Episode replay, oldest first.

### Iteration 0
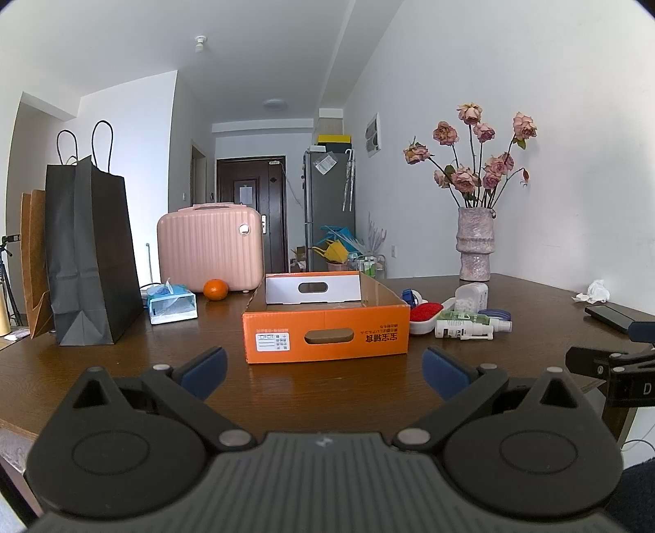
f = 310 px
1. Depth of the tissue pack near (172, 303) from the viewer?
~56.1 cm
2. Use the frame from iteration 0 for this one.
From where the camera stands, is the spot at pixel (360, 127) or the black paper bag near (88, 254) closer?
the black paper bag near (88, 254)

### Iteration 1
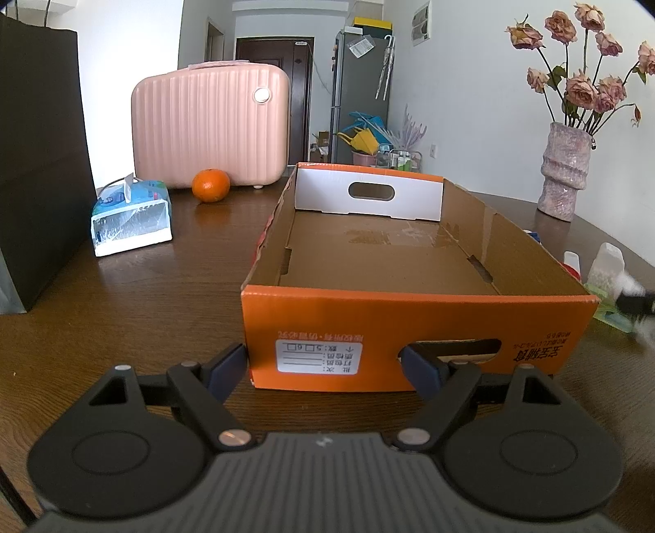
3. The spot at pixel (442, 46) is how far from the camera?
~149.4 cm
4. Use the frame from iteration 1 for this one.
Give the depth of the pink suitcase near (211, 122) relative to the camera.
~46.1 cm
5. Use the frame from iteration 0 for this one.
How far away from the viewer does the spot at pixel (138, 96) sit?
~242.1 cm
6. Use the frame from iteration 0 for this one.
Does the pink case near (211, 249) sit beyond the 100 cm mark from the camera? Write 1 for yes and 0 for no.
0
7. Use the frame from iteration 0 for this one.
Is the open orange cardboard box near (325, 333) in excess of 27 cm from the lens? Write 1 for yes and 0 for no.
1
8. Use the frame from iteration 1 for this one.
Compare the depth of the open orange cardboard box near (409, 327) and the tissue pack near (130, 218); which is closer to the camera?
the open orange cardboard box
